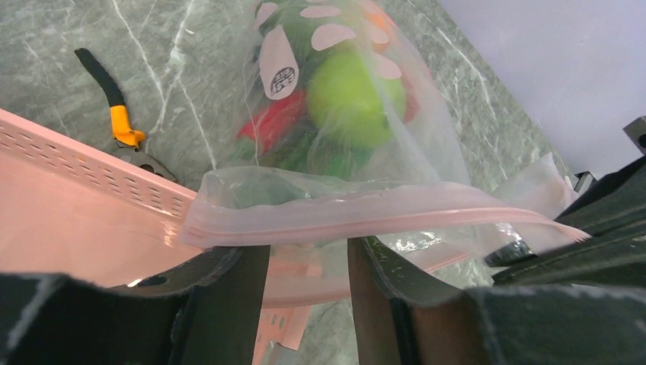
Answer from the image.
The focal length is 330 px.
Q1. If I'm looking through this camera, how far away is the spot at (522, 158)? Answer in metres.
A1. That's 0.457 metres.

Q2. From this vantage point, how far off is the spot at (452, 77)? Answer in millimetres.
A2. The depth is 445 millimetres.

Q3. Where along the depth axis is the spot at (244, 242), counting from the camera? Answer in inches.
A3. 4.2 inches.

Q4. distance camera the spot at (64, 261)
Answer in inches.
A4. 9.1 inches or so.

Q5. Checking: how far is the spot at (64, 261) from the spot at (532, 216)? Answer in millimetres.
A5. Roughly 284 millimetres in a straight line.

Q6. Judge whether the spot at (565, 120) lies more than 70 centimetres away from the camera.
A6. no

